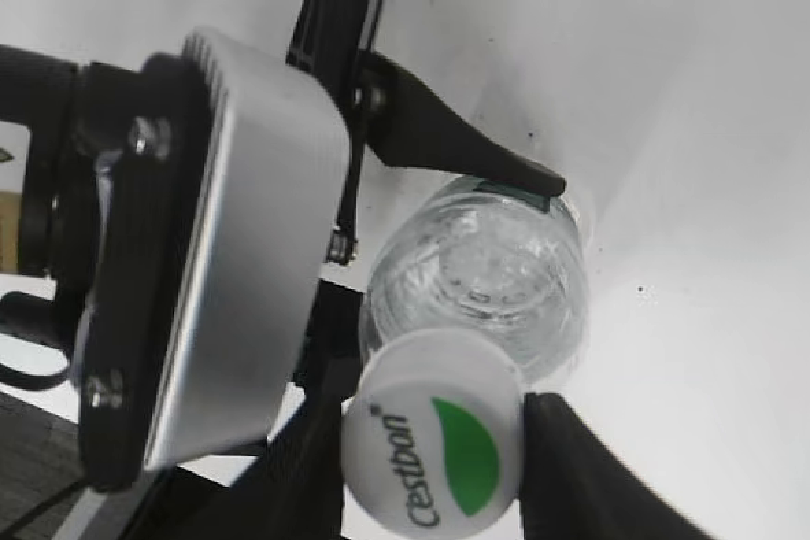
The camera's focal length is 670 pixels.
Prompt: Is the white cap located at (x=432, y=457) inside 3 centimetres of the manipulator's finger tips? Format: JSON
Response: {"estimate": true}

